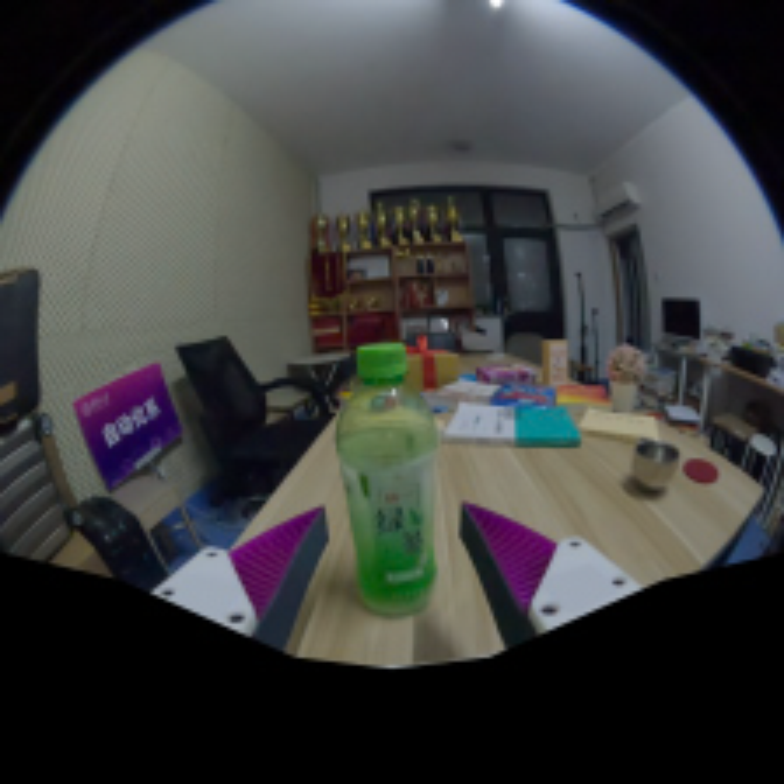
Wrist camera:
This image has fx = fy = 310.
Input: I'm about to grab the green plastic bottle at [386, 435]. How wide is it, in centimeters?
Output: 5.2 cm
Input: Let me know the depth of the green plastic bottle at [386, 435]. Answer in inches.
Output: 6.4 in
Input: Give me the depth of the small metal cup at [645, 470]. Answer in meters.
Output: 0.281 m
